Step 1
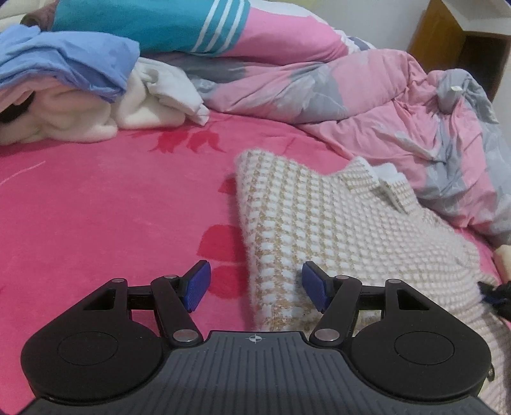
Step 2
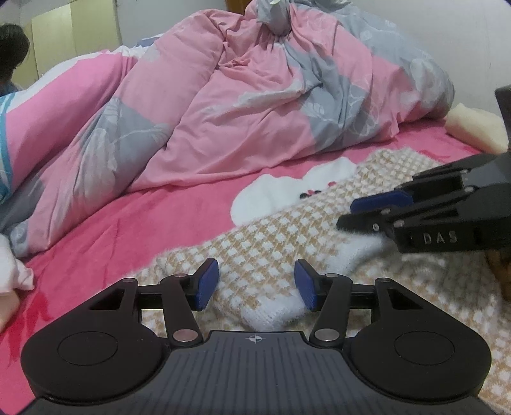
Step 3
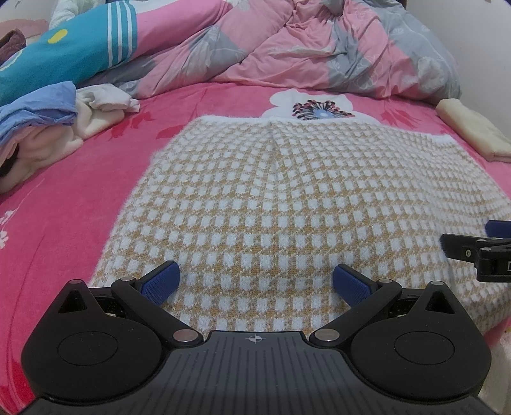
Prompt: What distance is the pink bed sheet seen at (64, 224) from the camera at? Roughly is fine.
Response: I'd estimate 205 millimeters.

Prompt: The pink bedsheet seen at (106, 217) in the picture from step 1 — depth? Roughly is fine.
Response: Looks like 169 millimeters.

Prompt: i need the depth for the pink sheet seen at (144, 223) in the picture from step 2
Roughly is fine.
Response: About 266 millimeters from the camera.

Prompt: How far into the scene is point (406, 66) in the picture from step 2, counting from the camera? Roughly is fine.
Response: About 359 millimeters.

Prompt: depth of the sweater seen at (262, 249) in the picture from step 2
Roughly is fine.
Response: I'd estimate 160 millimeters.

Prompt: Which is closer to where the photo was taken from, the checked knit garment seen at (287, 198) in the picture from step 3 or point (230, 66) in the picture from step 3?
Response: Pretty sure it's the checked knit garment seen at (287, 198) in the picture from step 3.

